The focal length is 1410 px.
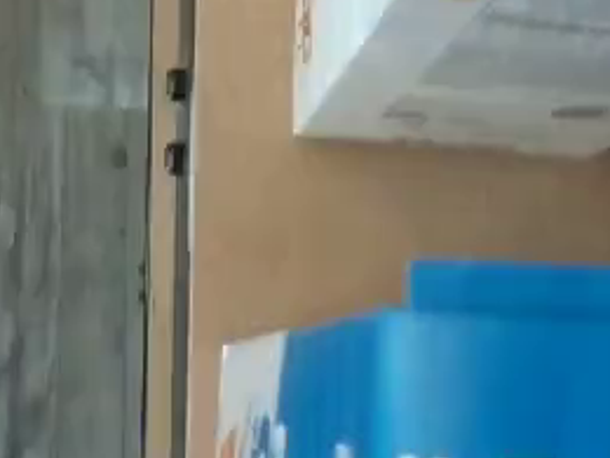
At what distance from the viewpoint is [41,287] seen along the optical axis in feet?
3.403

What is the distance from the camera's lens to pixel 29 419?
1.026 m

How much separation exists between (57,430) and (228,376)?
758 millimetres

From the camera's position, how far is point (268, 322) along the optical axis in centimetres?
32.6

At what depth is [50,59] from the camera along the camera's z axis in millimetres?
1057

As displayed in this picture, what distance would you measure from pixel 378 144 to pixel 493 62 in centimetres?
9.1

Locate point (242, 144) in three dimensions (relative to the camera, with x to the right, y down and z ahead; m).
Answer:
(-0.015, -0.020, 0.330)

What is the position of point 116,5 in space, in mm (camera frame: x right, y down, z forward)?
(-144, -170, 1069)

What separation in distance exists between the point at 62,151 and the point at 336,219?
0.747 m

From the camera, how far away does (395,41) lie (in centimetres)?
23.3

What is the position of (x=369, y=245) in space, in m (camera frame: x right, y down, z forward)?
(0.015, 0.004, 0.330)

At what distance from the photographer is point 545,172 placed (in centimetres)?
33.5

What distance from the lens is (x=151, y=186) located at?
101.4 centimetres

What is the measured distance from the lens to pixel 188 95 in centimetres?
35.1

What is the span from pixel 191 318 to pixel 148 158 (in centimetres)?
70.1

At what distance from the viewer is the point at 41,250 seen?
104.0 centimetres
